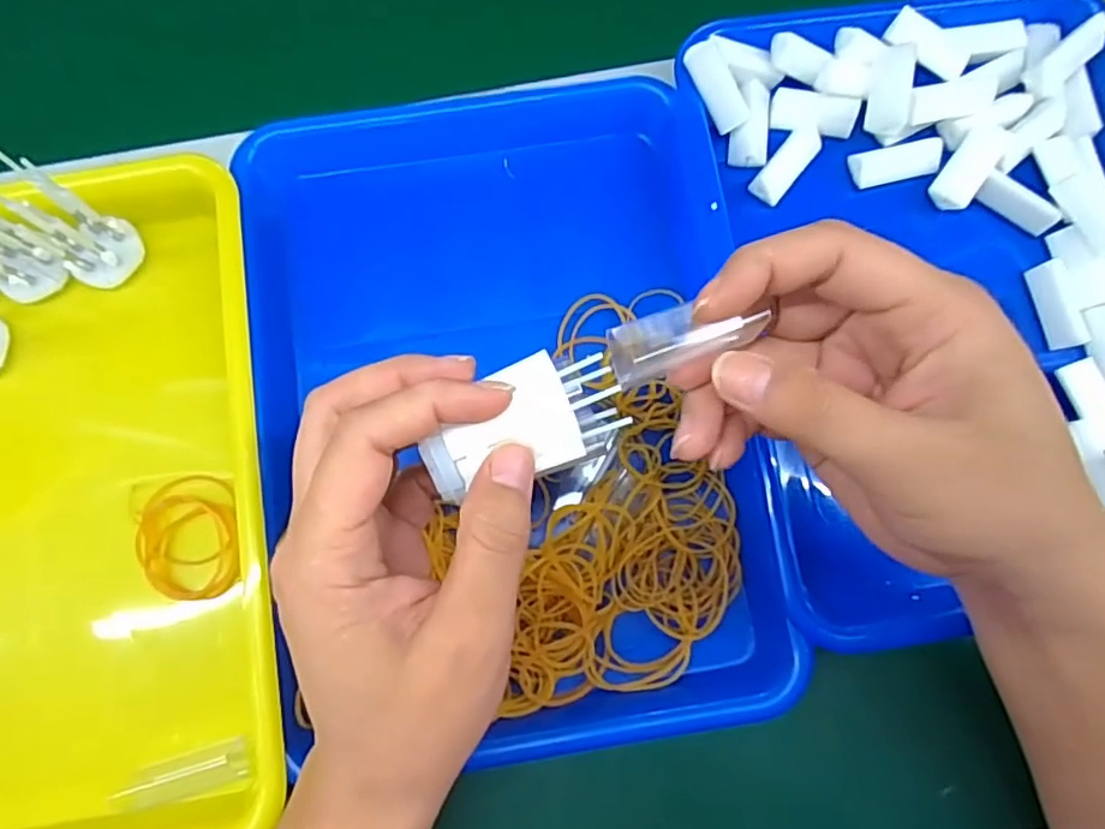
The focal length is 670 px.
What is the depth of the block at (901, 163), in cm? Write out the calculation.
Endpoints: (850, 173), (942, 153)
Actual size ≈ 5.2 cm
Size in the image = √((942 - 850)² + (173 - 153)²) = 94 px
Depth = focal length × actual size / size in the image = 670 × 5.2 / 94 = 37.1 cm
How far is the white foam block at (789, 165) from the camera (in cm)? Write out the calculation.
Endpoints: (816, 127), (759, 200)
Actual size ≈ 5.1 cm
Size in the image = √((816 - 759)² + (200 - 127)²) = 93 px
Depth = focal length × actual size / size in the image = 670 × 5.1 / 93 = 36.7 cm
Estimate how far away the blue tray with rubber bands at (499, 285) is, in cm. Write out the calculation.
Endpoints: (460, 97), (573, 750)
Actual size ≈ 34.5 cm
Size in the image = √((573 - 460)² + (750 - 97)²) = 663 px
Depth = focal length × actual size / size in the image = 670 × 34.5 / 663 = 34.9 cm
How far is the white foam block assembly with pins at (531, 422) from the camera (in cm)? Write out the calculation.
Endpoints: (420, 458), (621, 387)
Actual size ≈ 7.6 cm
Size in the image = √((621 - 420)² + (458 - 387)²) = 213 px
Depth = focal length × actual size / size in the image = 670 × 7.6 / 213 = 23.9 cm
